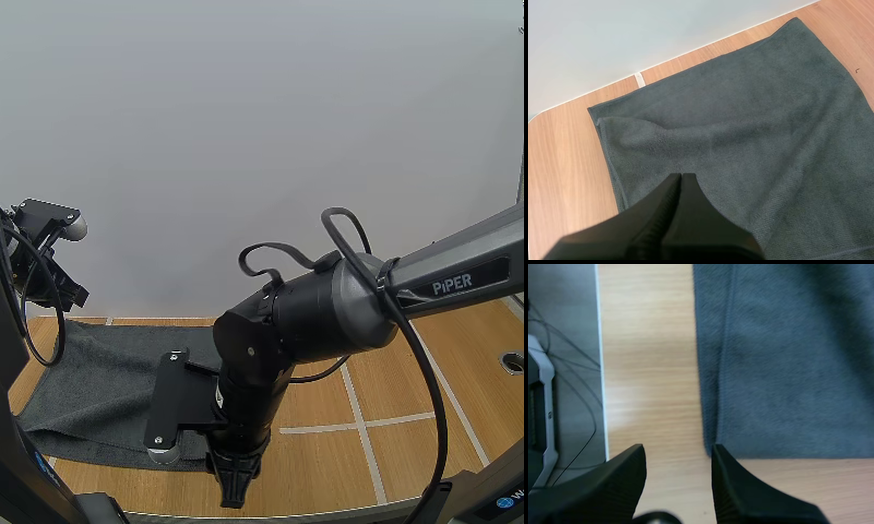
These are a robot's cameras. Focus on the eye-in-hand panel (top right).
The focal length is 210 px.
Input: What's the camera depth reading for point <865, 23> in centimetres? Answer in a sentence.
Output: From the lens, point <865, 23> is about 34.3 centimetres away.
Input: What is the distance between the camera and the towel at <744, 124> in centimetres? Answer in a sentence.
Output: Looking through the camera, the towel at <744, 124> is about 30.0 centimetres away.
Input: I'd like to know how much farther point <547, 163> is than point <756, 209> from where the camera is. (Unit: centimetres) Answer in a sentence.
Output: From the camera, point <547, 163> is more distant than point <756, 209> by 6.0 centimetres.
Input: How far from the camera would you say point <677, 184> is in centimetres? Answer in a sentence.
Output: The distance from the camera to point <677, 184> comes out to 10.5 centimetres.
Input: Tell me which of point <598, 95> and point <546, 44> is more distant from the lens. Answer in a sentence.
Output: Of the pair point <598, 95> and point <546, 44>, the one farther out is point <598, 95>.
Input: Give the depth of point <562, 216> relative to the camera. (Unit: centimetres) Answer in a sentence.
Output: The depth of point <562, 216> is 29.4 centimetres.
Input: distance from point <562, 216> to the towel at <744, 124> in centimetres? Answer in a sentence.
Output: In the real scene, point <562, 216> and the towel at <744, 124> are separated by 28.7 centimetres, point to point.
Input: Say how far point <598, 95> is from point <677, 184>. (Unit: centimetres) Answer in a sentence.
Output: Point <598, 95> and point <677, 184> sit about 31.0 centimetres from each other.
